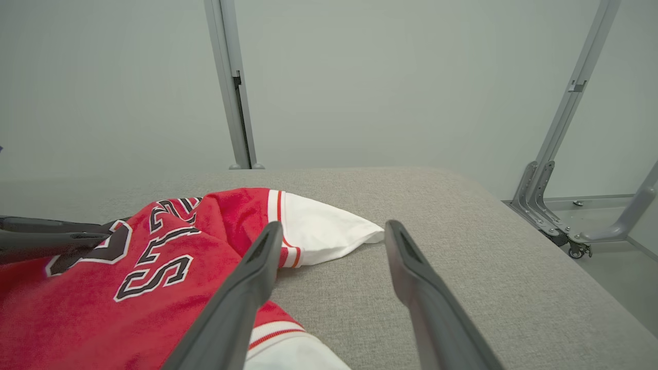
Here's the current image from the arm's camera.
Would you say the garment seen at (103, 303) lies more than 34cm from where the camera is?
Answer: no
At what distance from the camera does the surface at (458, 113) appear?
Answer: 79.1cm
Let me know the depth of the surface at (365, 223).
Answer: 27.9cm
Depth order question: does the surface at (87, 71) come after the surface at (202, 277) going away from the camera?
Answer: yes
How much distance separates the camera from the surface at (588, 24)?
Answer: 67.8cm
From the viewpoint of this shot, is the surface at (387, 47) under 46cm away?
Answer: no
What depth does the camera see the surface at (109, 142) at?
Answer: 74.7cm
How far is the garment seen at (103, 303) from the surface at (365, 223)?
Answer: 23.8cm
